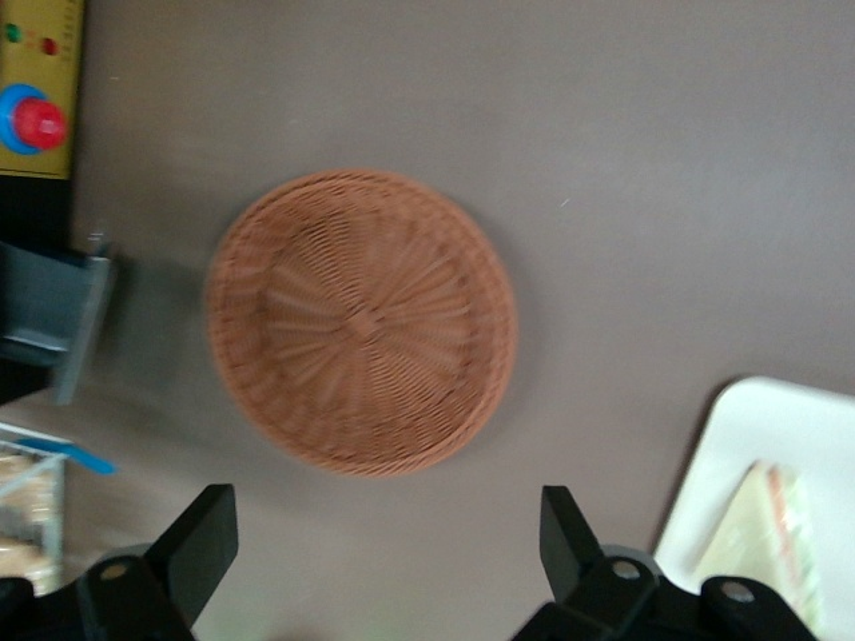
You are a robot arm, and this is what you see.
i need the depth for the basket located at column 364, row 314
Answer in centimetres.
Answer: 51.0 cm
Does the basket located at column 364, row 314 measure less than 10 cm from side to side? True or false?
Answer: false
